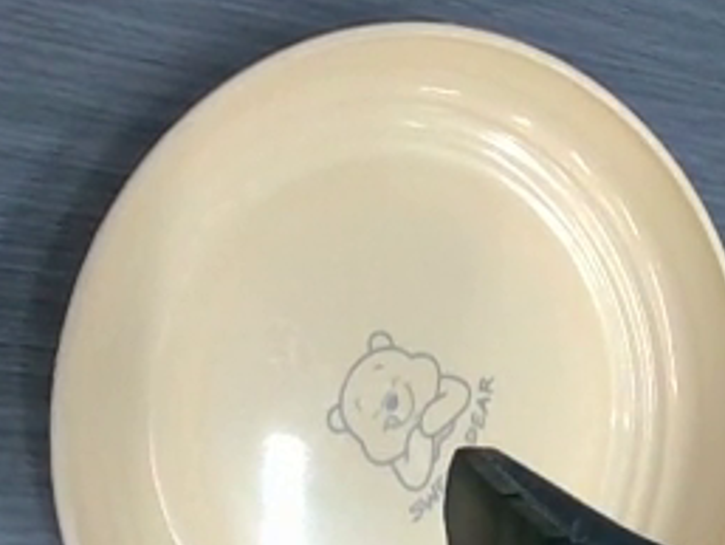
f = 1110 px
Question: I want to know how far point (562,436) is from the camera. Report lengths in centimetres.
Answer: Roughly 31 cm.

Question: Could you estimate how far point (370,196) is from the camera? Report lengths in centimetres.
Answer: I'd say 29 cm.

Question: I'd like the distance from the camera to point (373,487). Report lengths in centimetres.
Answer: Point (373,487) sits about 28 cm away.

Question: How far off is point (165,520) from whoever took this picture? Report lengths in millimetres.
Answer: Somewhere near 256 mm.

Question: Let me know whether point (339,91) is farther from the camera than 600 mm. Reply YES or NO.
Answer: NO

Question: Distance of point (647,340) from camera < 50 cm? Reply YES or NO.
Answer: YES

